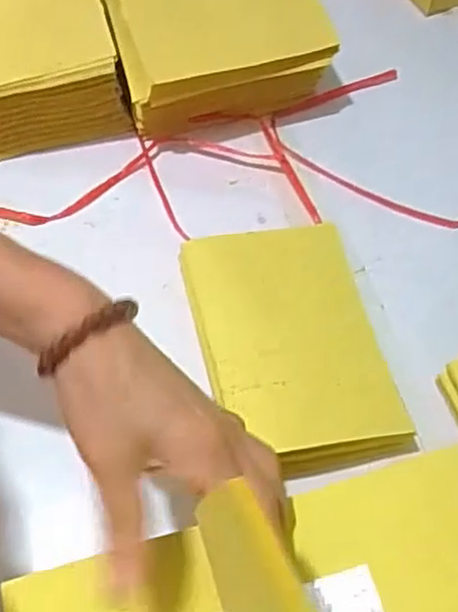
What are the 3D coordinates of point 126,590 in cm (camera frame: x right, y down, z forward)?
(-4.7, 12.8, 32.7)

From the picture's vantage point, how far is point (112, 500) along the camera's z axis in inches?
11.28

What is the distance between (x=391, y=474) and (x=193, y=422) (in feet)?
0.438

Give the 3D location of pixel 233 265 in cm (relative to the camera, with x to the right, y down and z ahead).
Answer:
(0.2, -2.8, 47.9)

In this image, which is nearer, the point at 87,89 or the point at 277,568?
the point at 277,568

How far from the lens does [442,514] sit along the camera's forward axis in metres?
0.364

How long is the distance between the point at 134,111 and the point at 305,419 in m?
0.291

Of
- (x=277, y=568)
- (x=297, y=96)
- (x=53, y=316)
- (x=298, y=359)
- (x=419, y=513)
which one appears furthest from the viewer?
(x=297, y=96)

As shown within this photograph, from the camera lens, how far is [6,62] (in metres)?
0.586

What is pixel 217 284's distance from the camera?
0.470 meters

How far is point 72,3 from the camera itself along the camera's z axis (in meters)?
0.541

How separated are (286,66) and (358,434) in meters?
0.293

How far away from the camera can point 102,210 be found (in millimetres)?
550

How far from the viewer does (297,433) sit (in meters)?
0.419

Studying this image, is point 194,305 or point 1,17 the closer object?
point 194,305

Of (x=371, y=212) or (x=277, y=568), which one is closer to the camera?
(x=277, y=568)

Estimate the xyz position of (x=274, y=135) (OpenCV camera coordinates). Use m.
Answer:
(0.038, -0.144, 0.584)

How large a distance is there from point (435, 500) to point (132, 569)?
0.504 ft

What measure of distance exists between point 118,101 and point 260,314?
0.230 metres

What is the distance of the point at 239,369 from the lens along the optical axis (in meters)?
0.437

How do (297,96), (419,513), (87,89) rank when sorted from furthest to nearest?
(297,96)
(87,89)
(419,513)

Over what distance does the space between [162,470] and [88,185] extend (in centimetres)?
31.8

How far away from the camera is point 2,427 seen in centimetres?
45.3
